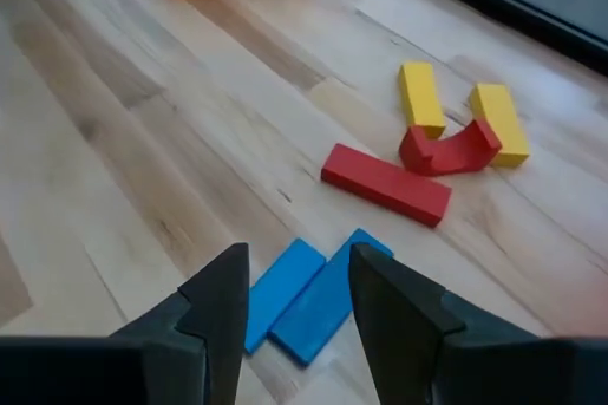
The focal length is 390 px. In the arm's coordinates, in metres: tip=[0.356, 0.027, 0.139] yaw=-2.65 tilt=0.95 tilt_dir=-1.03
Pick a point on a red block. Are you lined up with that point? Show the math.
Red block: pixel (385, 184)
Spot straight below the gripper: (293, 355)
Gap right in the image ≈ 0.069 m
Gap up in the image ≈ 0.115 m
Image right, in the arm's axes = (cos(yaw), sin(yaw)) = (cos(-2.65), sin(-2.65)) = (-0.882, -0.472)
Image up, in the arm's axes = (-sin(yaw), cos(yaw)) = (0.472, -0.882)
Move = gap right * image right + gap up * image up = 0.069 * (-0.882, -0.472) + 0.115 * (0.472, -0.882) = (-0.007, -0.134) m
Goal = tip + move = (0.356, 0.027) + (-0.007, -0.134) = (0.349, -0.107) m
Length of the move = sqrt((-0.007)^2 + (-0.134)^2) = 0.134 m
Lined up (within 0.02 m)? 0.134 >= 0.02, so no
